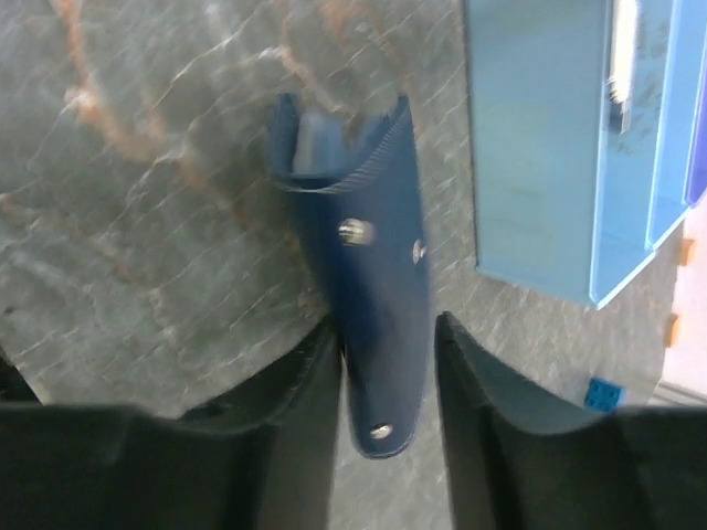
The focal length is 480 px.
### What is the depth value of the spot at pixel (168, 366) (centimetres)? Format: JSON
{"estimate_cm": 16.5}

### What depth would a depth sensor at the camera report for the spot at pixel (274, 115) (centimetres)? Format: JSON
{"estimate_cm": 16.9}

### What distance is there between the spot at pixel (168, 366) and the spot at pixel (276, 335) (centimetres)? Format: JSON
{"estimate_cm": 4.2}

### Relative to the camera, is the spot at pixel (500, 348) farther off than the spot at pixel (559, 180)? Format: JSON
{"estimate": true}

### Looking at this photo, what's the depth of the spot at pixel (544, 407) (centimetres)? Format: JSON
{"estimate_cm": 7.4}

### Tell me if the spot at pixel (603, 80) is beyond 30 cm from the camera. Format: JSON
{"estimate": false}

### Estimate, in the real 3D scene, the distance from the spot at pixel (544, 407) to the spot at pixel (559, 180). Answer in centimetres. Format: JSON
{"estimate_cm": 17.0}

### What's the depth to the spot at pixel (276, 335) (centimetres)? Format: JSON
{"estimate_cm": 19.2}

